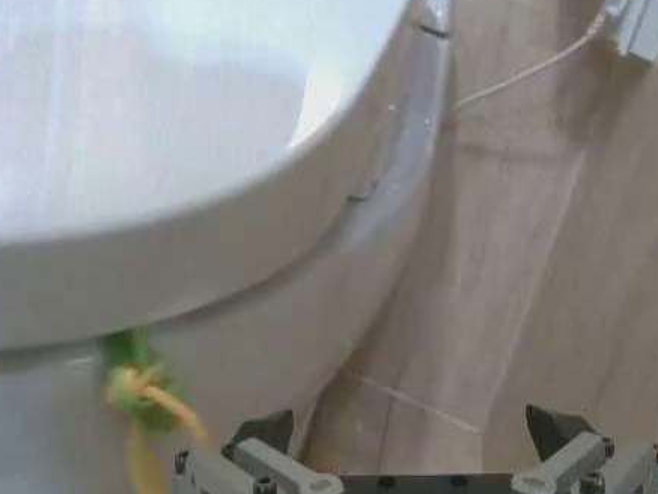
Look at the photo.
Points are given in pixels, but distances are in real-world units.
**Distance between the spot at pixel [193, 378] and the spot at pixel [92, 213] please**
about 93 mm

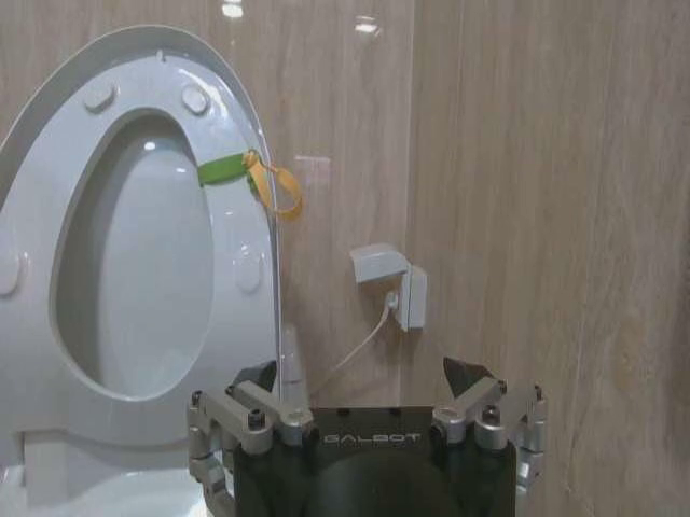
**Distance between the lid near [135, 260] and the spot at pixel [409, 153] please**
about 600 mm

